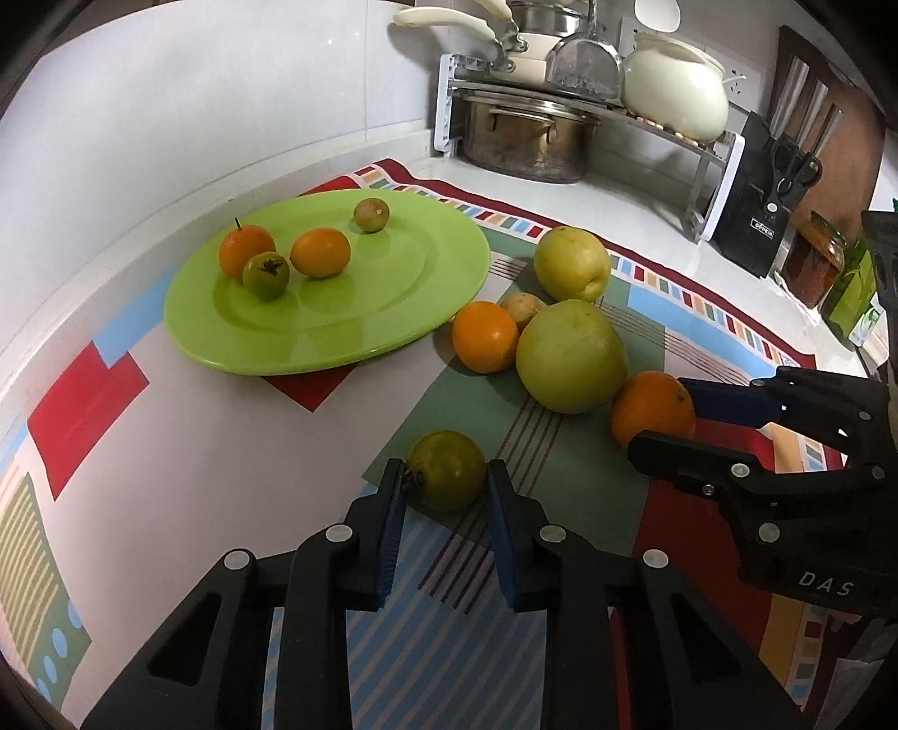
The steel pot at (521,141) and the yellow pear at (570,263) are 11.6 inches apart.
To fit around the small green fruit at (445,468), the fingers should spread 1.0 inches.
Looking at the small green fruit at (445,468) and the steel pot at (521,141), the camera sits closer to the small green fruit.
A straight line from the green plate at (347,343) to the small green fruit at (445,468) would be 3.0 inches long.
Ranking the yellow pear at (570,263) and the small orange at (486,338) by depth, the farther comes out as the yellow pear.
